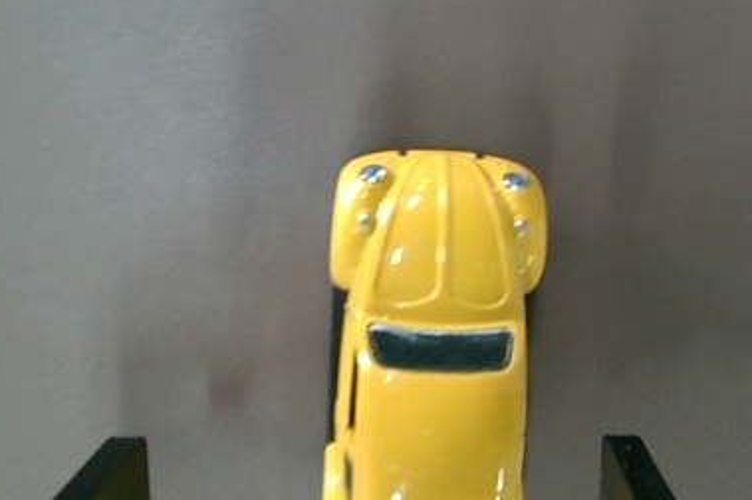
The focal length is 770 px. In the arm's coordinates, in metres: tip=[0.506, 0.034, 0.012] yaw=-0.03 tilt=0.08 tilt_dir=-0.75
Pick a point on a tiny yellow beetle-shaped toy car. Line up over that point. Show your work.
Tiny yellow beetle-shaped toy car: at (429, 385)
Spot straight below the gripper: (376, 450)
Error right in the picture ~ 0.010 m
Error up in the picture ~ 0.018 m
Picture right, in the arm's axes = (cos(yaw), sin(yaw)) = (cos(-0.03), sin(-0.03)) = (1.000, -0.030)
Picture up, in the arm's axes = (-sin(yaw), cos(yaw)) = (0.030, 1.000)
Move = error right * picture right + error up * picture up = 0.010 * (1.000, -0.030) + 0.018 * (0.030, 1.000) = (0.011, 0.018) m
Goal = tip + move = (0.506, 0.034) + (0.011, 0.018) = (0.517, 0.052) m
Length of the move = sqrt(0.011**2 + 0.018**2) = 0.021 m
Lined up to begin with (within 0.02 m)? 0.021 >= 0.02, so no
